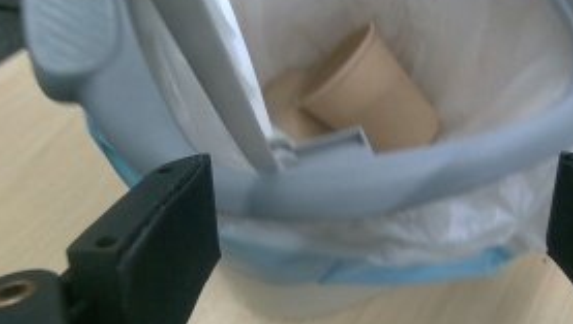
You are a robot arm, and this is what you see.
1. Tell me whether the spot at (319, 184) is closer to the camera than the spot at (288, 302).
Yes
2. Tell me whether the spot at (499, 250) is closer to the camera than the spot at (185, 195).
No
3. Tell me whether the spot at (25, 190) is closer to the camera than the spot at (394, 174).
No
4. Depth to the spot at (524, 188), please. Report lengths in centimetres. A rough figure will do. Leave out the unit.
14
